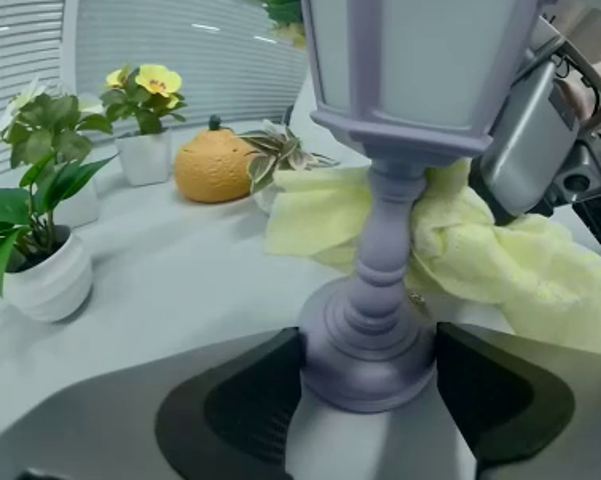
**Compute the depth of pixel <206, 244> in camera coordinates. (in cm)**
20.6 centimeters

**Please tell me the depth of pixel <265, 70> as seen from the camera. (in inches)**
34.0 inches

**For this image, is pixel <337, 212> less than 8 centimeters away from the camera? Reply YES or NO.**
NO

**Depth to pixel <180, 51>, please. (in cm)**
61.3 centimeters

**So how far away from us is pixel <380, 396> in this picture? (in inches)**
3.5 inches

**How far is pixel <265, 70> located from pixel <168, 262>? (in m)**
0.974 meters

